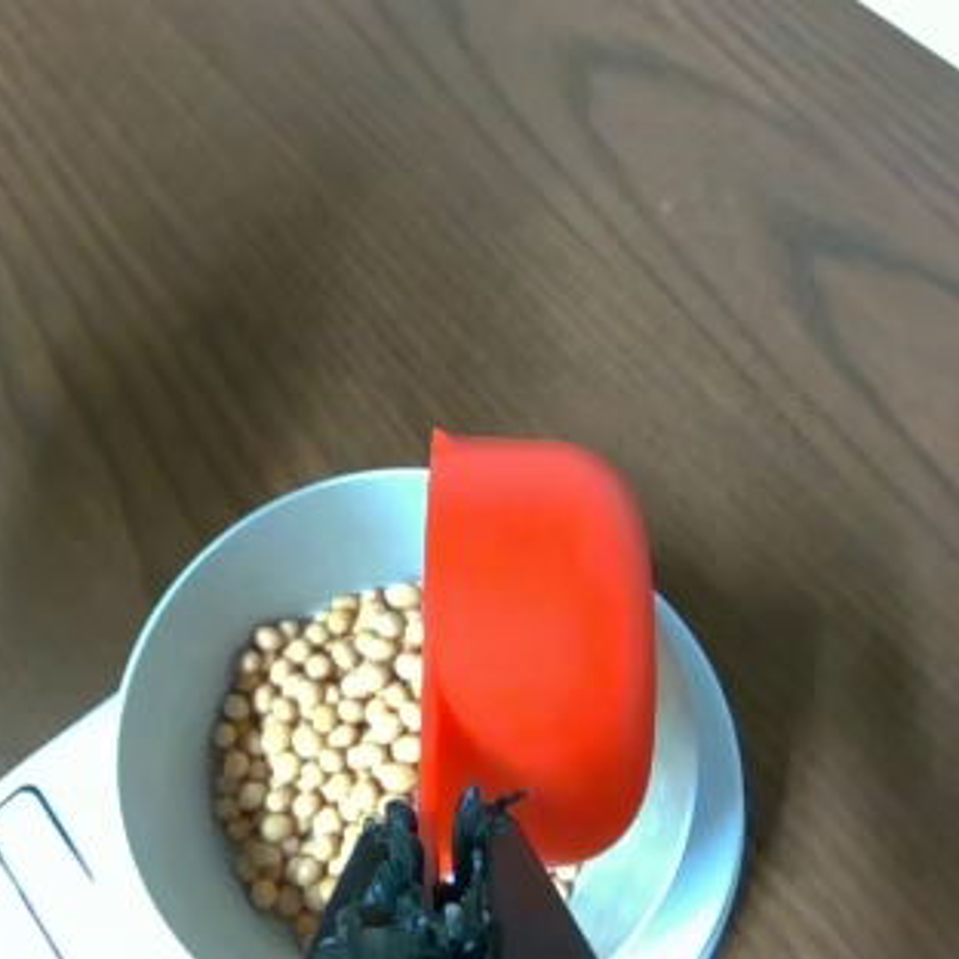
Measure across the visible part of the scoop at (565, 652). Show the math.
Physical size ≈ 2.8 cm
Edge pixels: (425, 649), (653, 655)
Apparent size = sqrt((653 - 425)^2 + (655 - 649)^2) = 228 px
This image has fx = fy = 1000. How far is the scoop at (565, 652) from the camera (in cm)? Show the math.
Distance from the camera = focal length * physical size / apparent size = 1000 * 2.8 / 228 = 12.3 cm
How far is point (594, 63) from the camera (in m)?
0.385
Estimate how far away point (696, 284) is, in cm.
34.3
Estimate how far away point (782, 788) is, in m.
0.277
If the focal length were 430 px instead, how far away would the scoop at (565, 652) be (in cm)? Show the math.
Distance from the camera = focal length * physical size / apparent size = 430 * 2.8 / 228 = 5.3 cm
